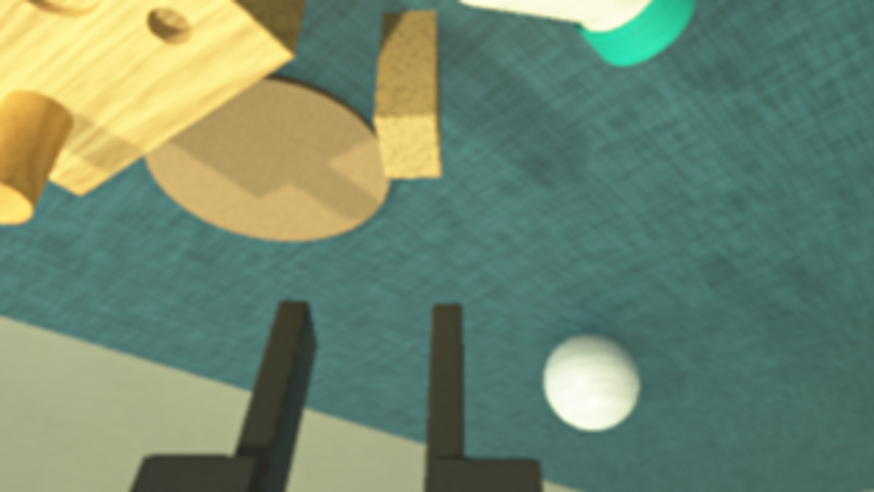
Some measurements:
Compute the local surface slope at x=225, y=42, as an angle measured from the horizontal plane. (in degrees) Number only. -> 0
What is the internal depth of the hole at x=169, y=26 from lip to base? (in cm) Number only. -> 0.7
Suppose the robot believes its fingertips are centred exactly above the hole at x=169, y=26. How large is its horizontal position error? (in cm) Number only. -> 5.5
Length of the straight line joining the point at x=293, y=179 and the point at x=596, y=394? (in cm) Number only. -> 20.9
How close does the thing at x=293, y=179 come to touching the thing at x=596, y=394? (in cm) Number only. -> 15.5
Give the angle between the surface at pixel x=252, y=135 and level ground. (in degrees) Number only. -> 0
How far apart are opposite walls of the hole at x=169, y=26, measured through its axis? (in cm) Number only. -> 1.1
